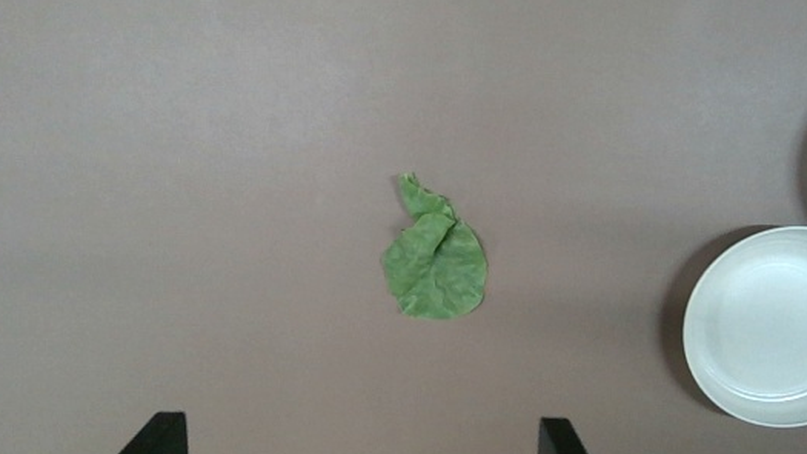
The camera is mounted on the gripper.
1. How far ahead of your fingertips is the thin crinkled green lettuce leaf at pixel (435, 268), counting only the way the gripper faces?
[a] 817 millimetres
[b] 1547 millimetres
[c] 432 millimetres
c
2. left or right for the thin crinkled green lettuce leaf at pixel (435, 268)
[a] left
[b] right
b
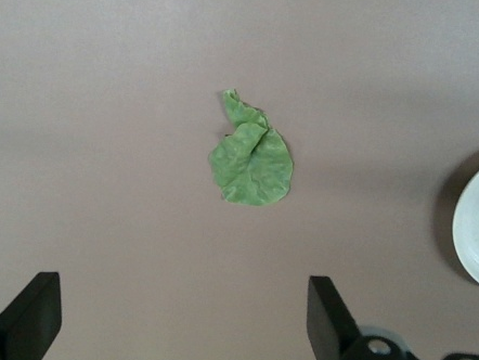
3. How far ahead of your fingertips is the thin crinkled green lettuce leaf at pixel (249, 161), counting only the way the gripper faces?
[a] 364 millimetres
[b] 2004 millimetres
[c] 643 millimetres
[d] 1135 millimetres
a
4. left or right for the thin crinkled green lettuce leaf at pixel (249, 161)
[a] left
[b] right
b
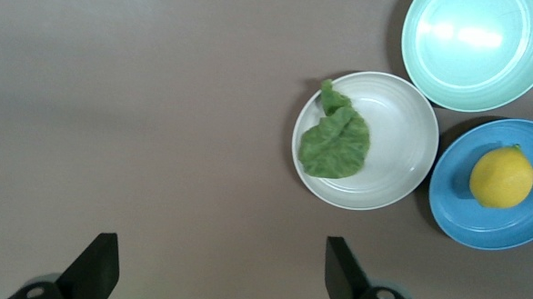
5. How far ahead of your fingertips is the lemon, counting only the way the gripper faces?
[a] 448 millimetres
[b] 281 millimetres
b
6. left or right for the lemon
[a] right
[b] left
a
